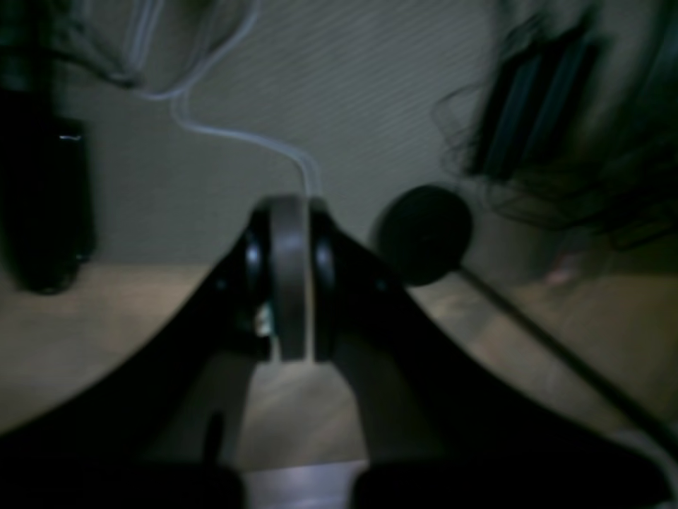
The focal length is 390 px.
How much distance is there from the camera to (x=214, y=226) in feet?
0.97

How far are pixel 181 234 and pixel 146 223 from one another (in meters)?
0.03

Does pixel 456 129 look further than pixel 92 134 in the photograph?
Yes

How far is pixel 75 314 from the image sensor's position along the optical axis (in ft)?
0.95

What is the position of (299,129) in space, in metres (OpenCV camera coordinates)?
(-0.030, -0.091, 0.280)

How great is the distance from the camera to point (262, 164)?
28.4cm

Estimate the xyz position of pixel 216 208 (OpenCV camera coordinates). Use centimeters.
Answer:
(-9.4, -3.5, 28.9)

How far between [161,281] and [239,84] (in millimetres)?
162

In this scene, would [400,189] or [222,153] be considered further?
[400,189]

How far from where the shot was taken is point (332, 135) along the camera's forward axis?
0.951 feet

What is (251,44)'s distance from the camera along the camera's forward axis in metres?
0.24

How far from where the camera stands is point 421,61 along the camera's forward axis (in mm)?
285

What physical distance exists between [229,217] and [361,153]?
11.4 cm

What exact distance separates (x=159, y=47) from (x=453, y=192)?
0.25 metres

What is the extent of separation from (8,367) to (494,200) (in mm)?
440

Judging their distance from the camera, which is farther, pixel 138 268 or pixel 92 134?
pixel 138 268

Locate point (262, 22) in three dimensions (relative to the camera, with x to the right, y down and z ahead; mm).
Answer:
(-49, -147, 242)

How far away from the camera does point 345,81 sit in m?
0.28

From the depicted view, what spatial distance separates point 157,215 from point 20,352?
0.17m

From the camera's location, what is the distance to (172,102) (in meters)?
0.25

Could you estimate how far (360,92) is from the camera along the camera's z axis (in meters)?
0.28
